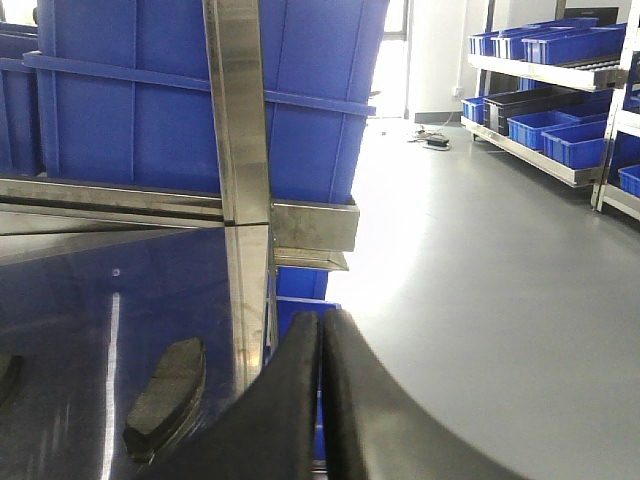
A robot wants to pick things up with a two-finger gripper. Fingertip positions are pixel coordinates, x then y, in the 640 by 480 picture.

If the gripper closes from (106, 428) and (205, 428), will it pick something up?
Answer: Yes

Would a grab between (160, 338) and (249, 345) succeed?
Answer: No

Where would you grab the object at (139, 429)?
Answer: [[137, 392], [216, 396]]

